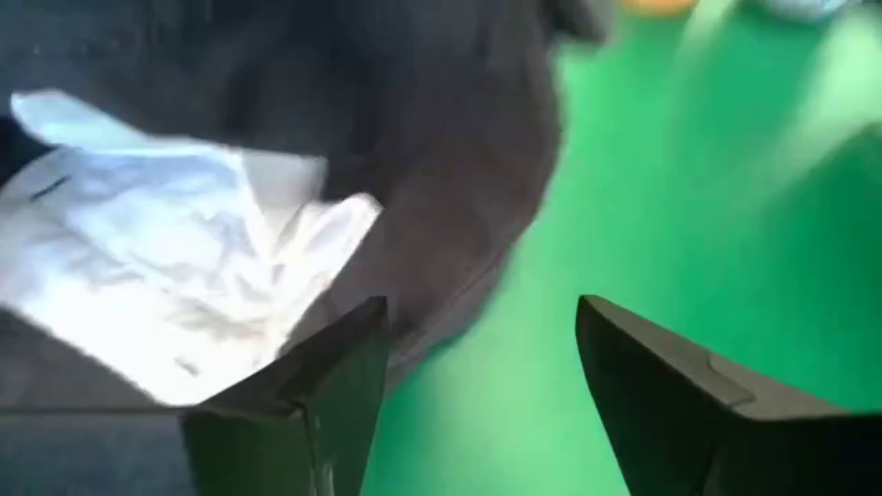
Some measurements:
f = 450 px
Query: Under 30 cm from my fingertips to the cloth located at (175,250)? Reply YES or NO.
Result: YES
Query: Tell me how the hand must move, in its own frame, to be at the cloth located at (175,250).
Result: left: 14.7 cm; down: 2.6 cm; forward: 12.0 cm
